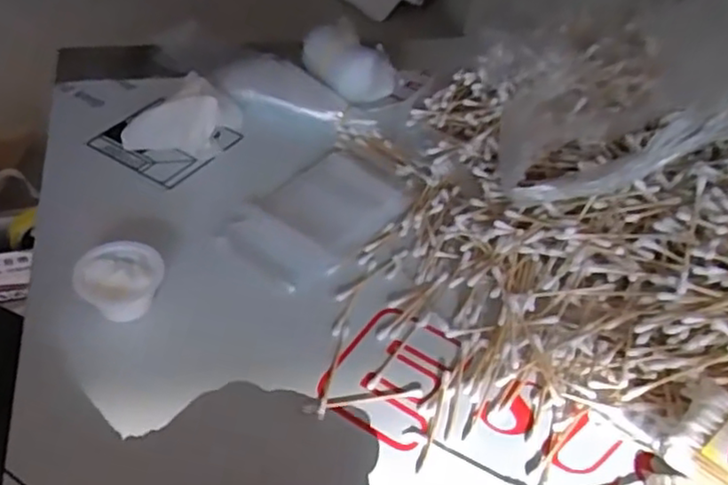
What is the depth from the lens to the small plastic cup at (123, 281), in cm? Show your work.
Edges: (71, 277), (163, 277)
Actual size across the view ≈ 5.9 cm
Size in the image = 163 − 71 = 92 px
Focal length ≈ 680 px
Distance from the camera = focal length × actual size / size in the image = 680 × 5.9 / 92 = 43.6 cm
